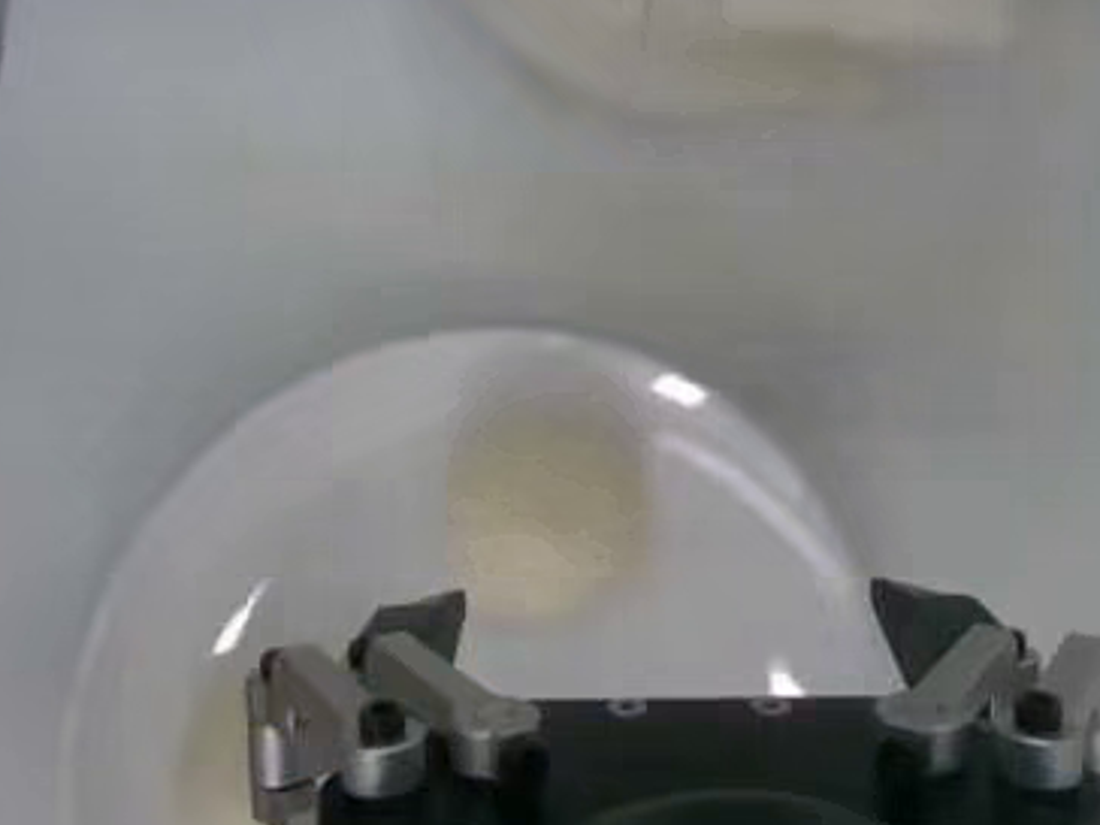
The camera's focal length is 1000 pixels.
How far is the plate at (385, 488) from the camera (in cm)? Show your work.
True span ~ 28.8 cm
Edges: (68, 724), (789, 463)
Span in the image = sqrt((789 - 68)**2 + (724 - 463)**2) = 767 px
Depth = focal length * true span / span in the image = 1000 * 28.8 / 767 = 37.5 cm
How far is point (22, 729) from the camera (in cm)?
37.1
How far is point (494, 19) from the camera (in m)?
0.412
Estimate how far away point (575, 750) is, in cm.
15.3
